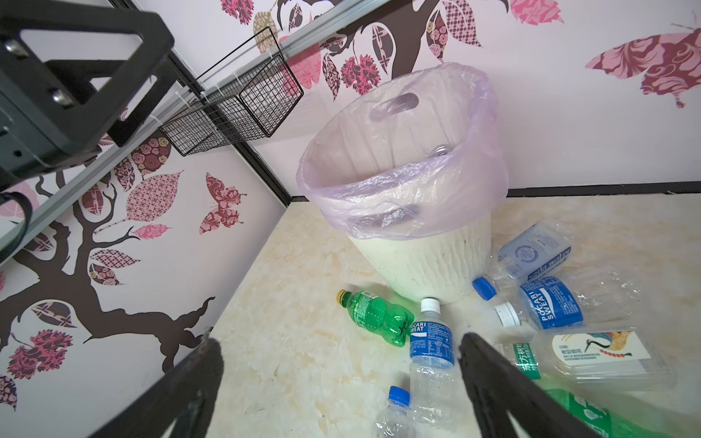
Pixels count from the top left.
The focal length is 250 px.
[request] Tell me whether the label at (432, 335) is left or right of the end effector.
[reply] right
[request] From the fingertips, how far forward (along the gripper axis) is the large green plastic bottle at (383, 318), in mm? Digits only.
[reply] 240
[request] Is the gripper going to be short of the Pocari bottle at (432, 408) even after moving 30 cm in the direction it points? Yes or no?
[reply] No.
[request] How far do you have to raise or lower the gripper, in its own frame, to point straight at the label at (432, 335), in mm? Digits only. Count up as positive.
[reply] -238
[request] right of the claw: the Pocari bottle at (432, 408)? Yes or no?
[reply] Yes.
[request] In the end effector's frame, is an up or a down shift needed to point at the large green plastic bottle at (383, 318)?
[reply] down
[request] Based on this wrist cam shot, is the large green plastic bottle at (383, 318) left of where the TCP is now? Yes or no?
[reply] No.
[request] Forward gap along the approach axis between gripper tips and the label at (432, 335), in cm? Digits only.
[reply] 18.5
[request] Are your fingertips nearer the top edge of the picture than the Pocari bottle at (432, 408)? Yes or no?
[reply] Yes.
